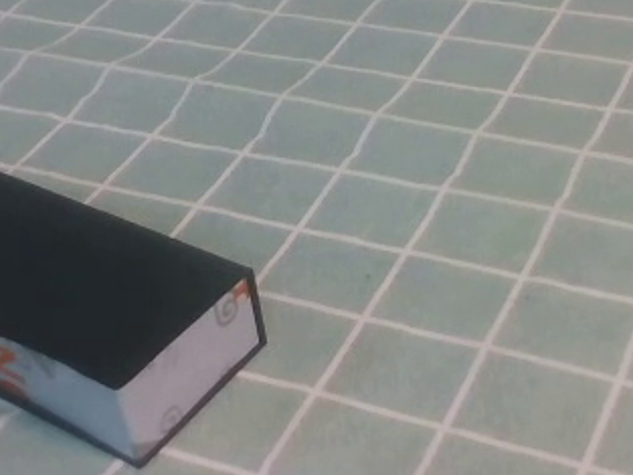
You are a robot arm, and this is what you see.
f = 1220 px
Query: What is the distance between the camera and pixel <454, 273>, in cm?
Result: about 50 cm
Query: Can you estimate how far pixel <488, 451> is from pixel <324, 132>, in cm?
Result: about 22 cm
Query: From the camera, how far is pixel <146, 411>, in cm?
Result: about 43 cm
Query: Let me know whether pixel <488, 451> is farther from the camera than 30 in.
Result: no
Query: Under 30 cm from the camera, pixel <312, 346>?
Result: no
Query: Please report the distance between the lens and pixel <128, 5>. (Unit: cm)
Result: about 74 cm
